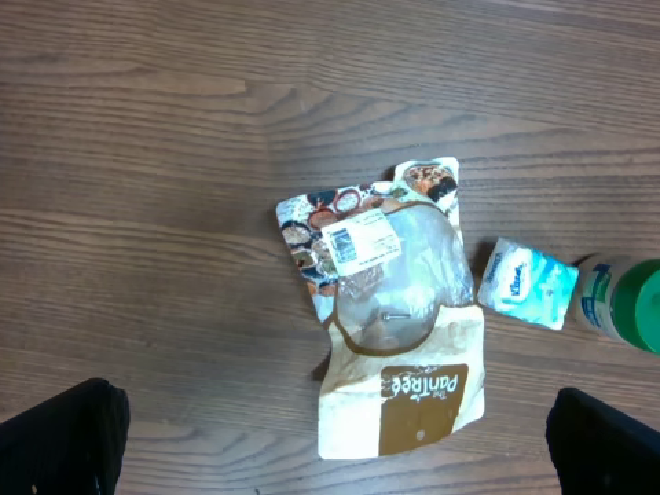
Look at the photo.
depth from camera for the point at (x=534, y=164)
36.7cm
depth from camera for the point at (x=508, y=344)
37.5cm
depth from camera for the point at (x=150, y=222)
35.9cm
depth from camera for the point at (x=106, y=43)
35.1cm
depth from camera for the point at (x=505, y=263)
32.8cm
